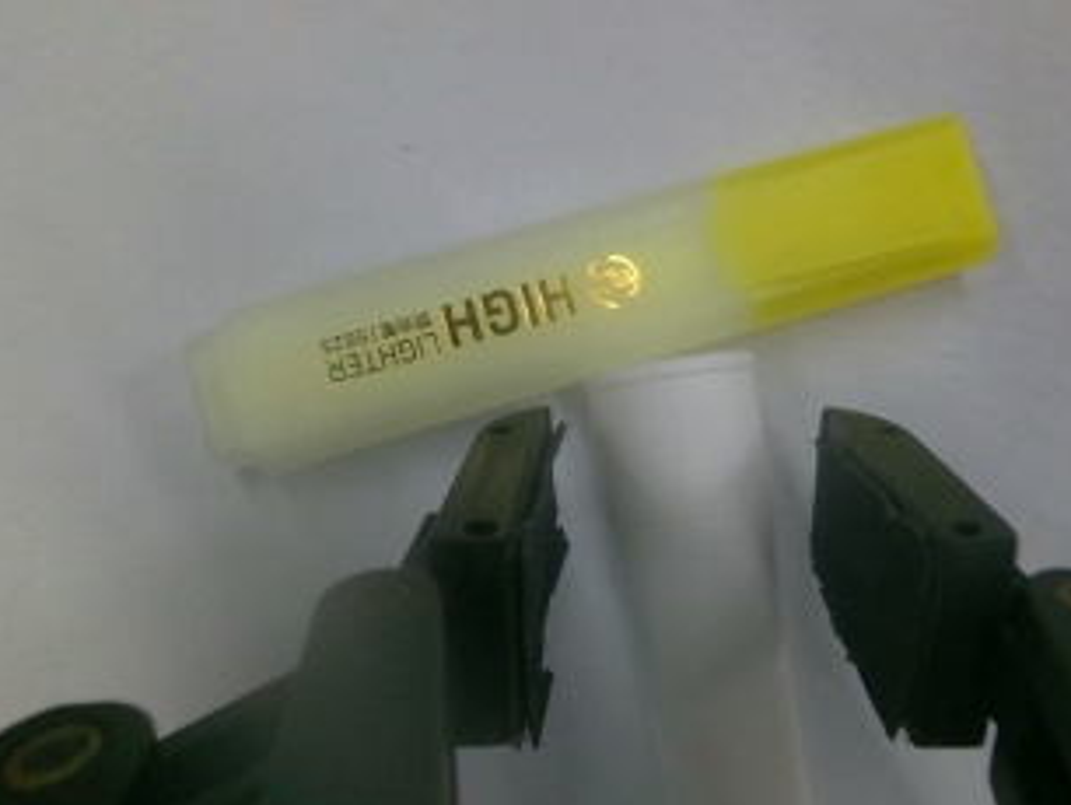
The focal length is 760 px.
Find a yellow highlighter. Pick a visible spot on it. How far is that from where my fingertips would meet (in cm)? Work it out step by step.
Where the fingertips would meet: pixel (678, 463), depth ≈ 11.2 cm
Yellow highlighter: pixel (390, 351), depth ≈ 10.8 cm
Ahead = object depth - fingertip depth = 10.8 - 11.2 = -0.4 cm
Right of the fingertips ≈ -4.1 cm
Down from the fingertips ≈ -1.6 cm
Distance = √(ahead² + right² + down²) = √((-0.4)² + (-4.1)² + (-1.6)²) = 4.4 cm
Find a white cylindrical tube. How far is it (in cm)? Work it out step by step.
Pixel: (673, 411)
Opposite edges: (632, 615), (774, 593)
Apparent size = √((774 - 632)² + (615 - 593)²) = 144 px
Actual size ≈ 1.7 cm
Depth = focal length × actual size / apparent size = 760 × 1.7 / 144 = 9.0 cm
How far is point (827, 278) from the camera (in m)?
0.113
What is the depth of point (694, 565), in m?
0.089
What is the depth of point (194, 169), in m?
0.123
